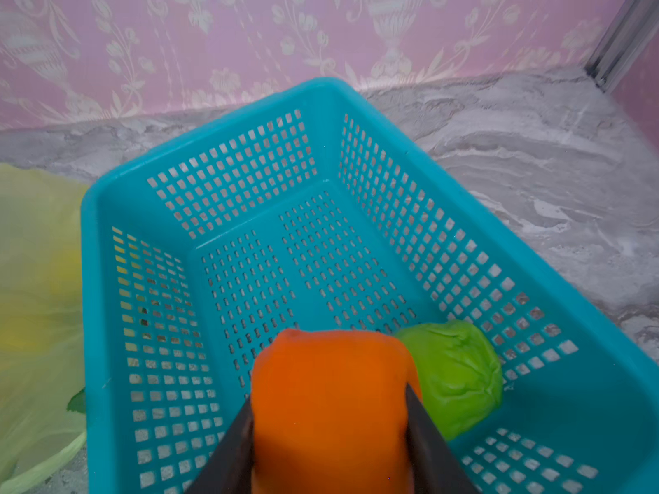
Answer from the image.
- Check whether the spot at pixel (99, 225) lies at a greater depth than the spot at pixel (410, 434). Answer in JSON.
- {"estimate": true}
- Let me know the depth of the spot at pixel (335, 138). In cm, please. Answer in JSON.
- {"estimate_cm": 30.8}
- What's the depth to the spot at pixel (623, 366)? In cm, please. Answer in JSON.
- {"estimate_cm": 13.5}
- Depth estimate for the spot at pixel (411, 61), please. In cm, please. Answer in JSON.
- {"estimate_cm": 43.3}
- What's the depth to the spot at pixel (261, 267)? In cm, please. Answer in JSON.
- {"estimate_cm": 30.4}
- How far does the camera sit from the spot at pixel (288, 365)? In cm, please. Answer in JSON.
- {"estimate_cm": 7.9}
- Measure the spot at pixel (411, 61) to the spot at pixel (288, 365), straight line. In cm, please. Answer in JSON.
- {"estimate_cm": 48.9}
